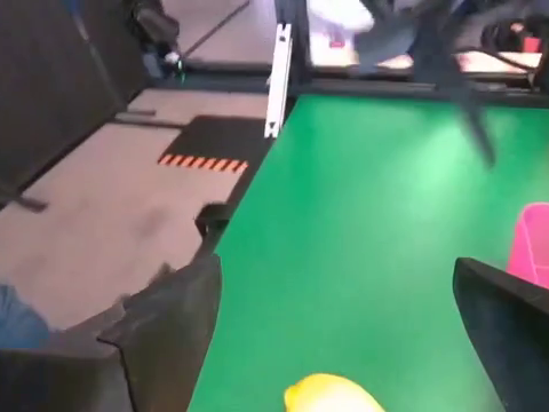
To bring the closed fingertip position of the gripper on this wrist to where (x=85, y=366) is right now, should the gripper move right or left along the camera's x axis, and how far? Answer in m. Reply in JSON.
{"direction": "left", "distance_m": 0.045}

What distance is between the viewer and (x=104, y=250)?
1.60m

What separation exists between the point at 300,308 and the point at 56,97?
2306 millimetres

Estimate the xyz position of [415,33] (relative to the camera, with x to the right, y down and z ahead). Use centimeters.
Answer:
(7.2, -8.7, 18.2)

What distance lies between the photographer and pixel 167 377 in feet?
0.25

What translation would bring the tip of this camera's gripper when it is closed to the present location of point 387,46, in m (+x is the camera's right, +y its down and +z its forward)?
(0.039, -0.102, 0.080)

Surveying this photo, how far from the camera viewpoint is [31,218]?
5.979 feet

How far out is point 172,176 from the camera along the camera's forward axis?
6.327 ft

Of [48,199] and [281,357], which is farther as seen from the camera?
[48,199]

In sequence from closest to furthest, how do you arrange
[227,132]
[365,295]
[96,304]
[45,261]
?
[365,295] < [96,304] < [45,261] < [227,132]

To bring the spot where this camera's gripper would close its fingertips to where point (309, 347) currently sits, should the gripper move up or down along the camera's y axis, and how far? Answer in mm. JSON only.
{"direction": "down", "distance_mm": 90}

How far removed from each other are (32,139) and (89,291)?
1.07 meters

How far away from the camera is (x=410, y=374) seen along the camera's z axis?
0.845ft

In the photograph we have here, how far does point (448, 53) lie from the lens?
0.602 feet

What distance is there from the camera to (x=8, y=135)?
1.94 meters

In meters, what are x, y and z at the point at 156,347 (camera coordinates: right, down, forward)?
(-0.022, 0.026, 0.071)

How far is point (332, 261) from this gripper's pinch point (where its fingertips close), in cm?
23.8

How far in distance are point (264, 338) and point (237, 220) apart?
13.9cm

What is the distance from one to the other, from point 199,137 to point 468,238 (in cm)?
197.3

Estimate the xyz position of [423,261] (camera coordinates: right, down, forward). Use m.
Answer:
(0.136, 0.050, 0.326)

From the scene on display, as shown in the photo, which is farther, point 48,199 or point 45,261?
point 48,199

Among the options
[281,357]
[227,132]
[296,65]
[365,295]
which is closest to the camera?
[281,357]

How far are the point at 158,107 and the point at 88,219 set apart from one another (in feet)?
3.40

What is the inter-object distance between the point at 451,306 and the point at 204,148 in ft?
6.27

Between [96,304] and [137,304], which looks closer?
[137,304]

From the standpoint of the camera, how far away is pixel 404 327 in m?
0.28

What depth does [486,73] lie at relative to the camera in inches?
20.68
